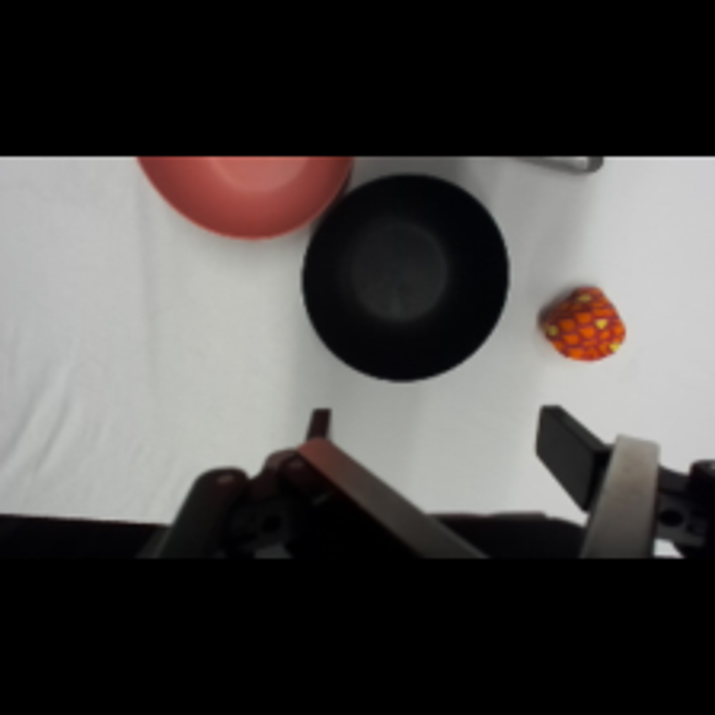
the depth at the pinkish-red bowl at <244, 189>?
35.6 cm
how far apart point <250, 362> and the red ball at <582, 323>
32.6 cm
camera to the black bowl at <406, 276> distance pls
38.1 cm
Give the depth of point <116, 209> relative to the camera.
36.3 cm
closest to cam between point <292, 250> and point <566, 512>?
point <292, 250>
